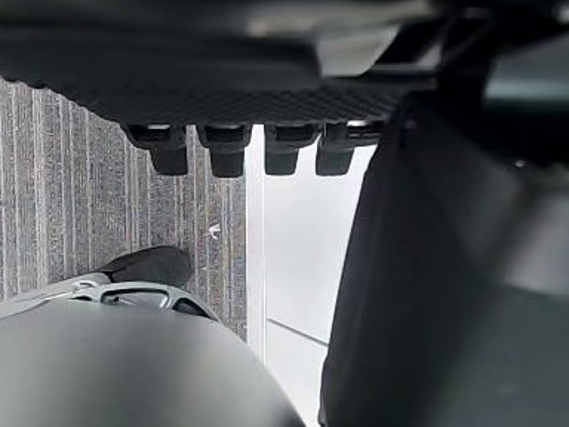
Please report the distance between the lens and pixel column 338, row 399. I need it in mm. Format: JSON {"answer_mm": 67}
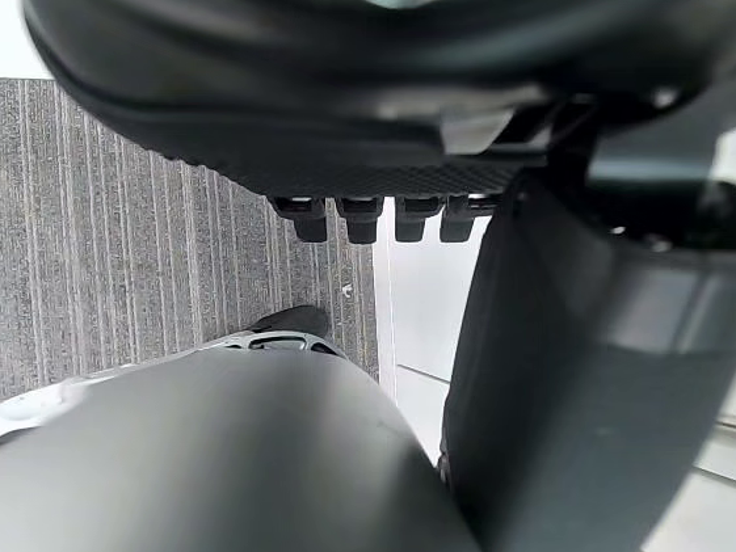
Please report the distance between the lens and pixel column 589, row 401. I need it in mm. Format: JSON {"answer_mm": 45}
